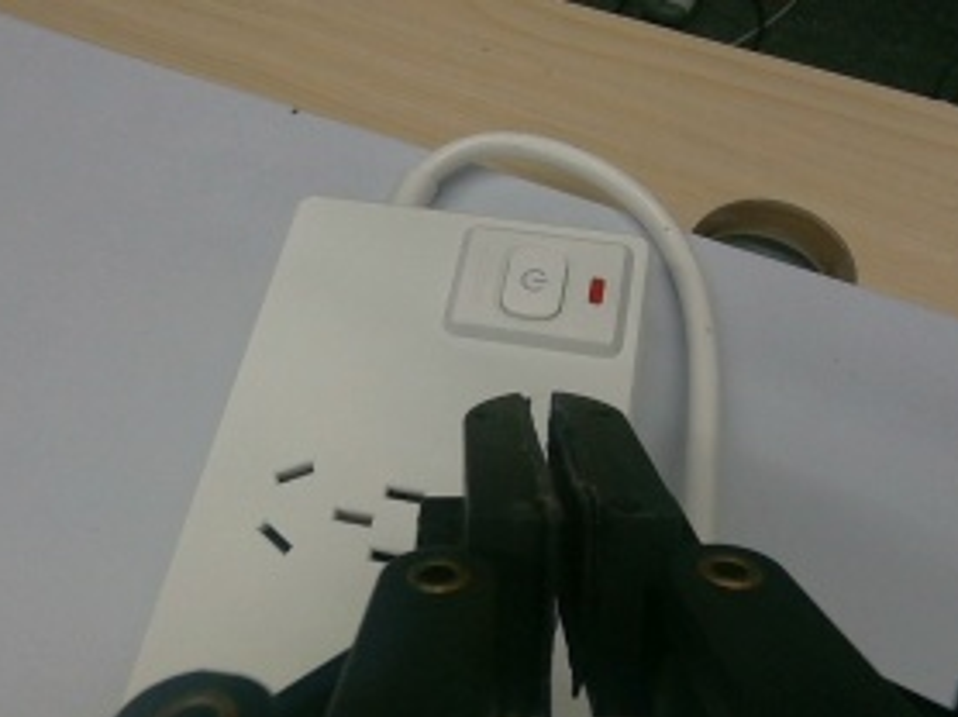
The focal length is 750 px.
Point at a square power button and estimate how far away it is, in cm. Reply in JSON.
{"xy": [539, 291], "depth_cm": 16.4}
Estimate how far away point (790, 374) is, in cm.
18.0
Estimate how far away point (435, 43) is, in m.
0.267
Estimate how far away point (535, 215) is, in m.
0.203
